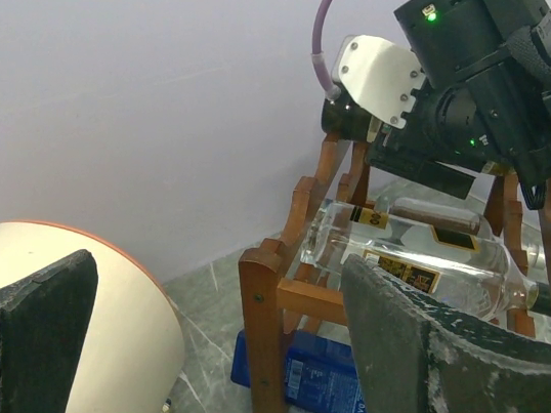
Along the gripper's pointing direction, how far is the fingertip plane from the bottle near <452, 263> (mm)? The along-axis distance from the fingertips to the bottle near <452, 263> works out to 145mm.
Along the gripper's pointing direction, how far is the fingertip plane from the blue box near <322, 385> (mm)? The along-axis distance from the fingertips to the blue box near <322, 385> works out to 61mm.
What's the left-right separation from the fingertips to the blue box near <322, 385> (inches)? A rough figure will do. The side offset from the fingertips to the blue box near <322, 385> works out to 4in to the right.
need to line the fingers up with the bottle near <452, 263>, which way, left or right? Relative to the gripper, the bottle near <452, 263> is on the right.
